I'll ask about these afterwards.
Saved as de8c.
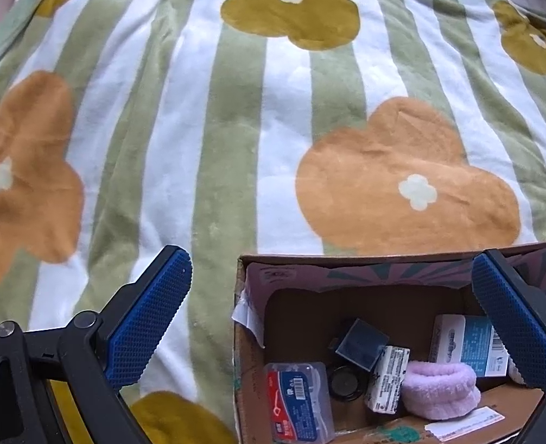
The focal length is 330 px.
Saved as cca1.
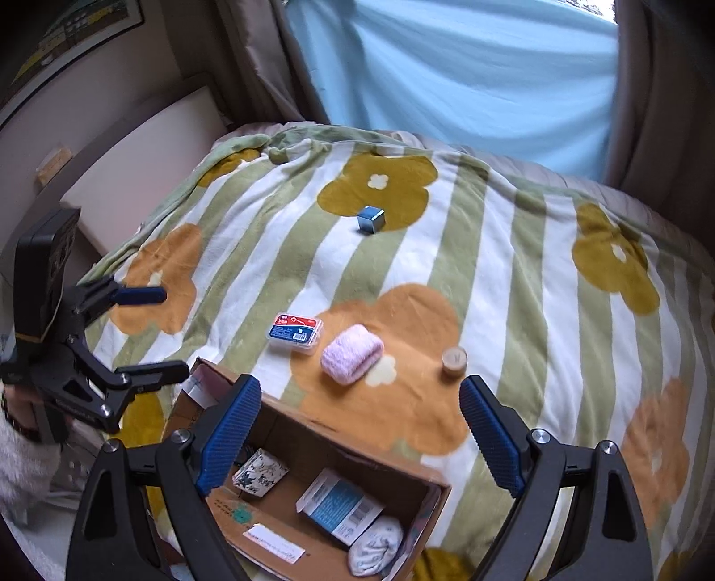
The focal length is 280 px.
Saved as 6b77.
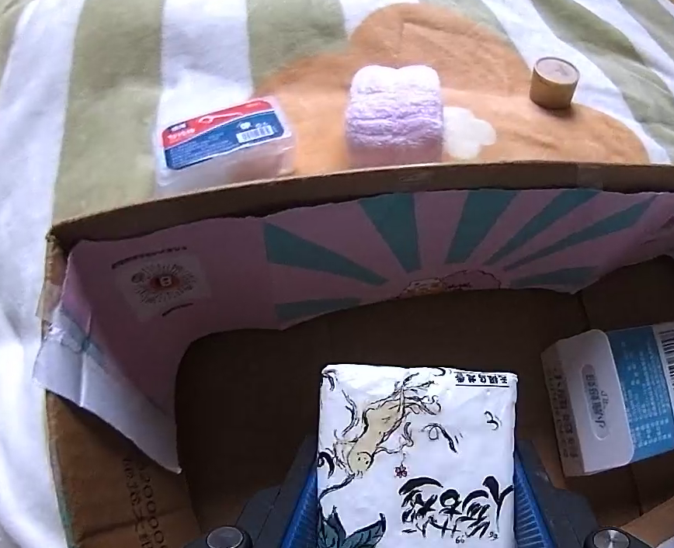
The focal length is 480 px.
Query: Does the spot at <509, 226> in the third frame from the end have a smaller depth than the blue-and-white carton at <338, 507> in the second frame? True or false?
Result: False
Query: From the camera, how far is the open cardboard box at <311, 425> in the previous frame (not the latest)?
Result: 9.7 inches
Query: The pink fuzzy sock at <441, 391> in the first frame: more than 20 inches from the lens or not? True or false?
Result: False
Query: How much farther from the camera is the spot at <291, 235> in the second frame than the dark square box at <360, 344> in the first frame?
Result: 8.0 inches
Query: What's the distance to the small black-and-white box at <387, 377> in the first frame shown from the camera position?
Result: 10.4 inches
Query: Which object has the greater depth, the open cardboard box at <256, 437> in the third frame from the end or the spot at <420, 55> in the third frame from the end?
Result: The spot at <420, 55> in the third frame from the end
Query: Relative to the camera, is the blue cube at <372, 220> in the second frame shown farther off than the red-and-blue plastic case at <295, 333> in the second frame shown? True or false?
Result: True
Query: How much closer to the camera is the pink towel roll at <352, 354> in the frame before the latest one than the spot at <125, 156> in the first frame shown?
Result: 2.4 inches
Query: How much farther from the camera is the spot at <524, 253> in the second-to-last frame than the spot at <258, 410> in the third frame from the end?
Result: 6.7 inches
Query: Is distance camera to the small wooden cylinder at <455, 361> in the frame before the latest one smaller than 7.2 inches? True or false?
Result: False
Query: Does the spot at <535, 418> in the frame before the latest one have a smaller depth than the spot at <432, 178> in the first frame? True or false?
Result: True
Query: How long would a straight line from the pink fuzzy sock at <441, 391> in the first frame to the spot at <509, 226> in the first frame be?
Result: 9.3 inches
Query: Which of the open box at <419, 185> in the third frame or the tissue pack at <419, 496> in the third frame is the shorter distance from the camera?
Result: The tissue pack
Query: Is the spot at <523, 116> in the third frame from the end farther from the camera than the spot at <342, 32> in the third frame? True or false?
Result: True
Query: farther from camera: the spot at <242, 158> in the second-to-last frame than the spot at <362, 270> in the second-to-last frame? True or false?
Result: True
